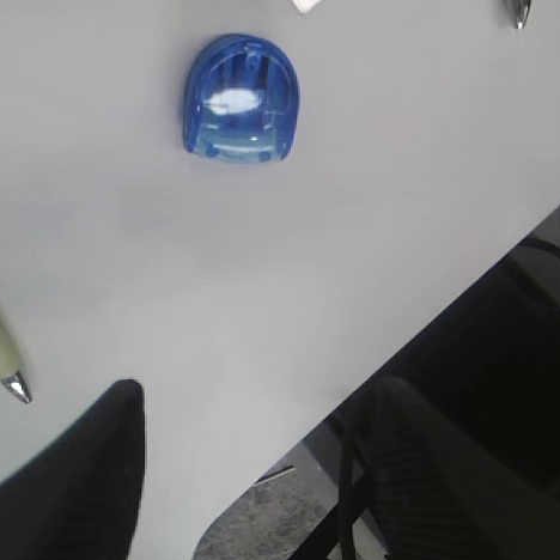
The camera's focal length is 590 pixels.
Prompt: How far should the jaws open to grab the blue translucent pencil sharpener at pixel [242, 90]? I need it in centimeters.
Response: about 3.6 centimeters

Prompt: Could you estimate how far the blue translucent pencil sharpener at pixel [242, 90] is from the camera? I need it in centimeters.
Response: about 18.5 centimeters

